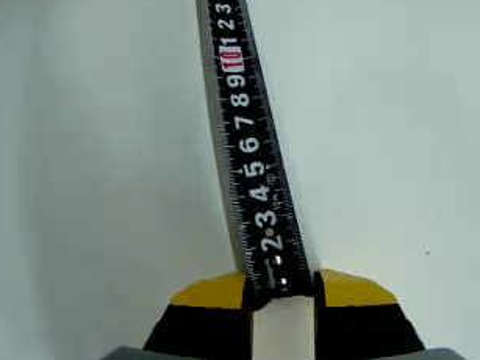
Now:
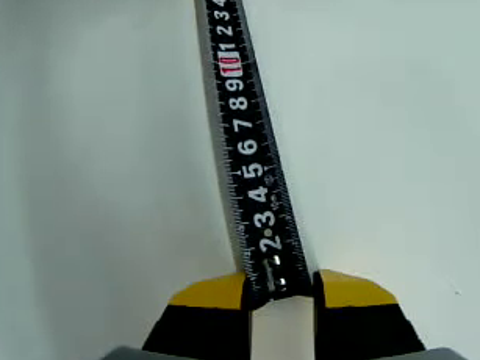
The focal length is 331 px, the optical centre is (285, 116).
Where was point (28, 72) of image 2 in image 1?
[27, 33]
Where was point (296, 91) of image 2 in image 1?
[284, 52]
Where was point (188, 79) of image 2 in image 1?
[181, 38]
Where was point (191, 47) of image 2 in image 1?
[185, 9]
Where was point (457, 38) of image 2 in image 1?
[445, 13]
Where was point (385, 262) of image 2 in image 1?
[366, 223]
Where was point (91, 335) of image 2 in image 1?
[70, 290]
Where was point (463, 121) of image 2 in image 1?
[449, 91]
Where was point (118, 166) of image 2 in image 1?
[107, 119]
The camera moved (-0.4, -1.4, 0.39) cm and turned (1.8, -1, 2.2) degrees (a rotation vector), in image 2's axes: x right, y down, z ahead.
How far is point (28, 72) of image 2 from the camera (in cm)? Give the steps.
In image 1: (27, 33)
Lens distortion: too large to triangulate
Estimated depth ≈ 15.3 cm
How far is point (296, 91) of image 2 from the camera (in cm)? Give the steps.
In image 1: (284, 52)
Lens distortion: small
Corrected for the turn = (284, 52) rotated by (-1.8, 1, -2.2) degrees = (288, 63)
Disparity in y = 63 - 91 = -28 px
Pixels from centre = 63 - 116 = -53 px
Depth = (focal length * move down - pixels from centre * move ahead) / disparity = (331 * (-1.4) - (-53) * 0.39) / (-28) = (-463.4 - (-20.67)) / (-28) = -442.73 / (-28) = 15.8 cm
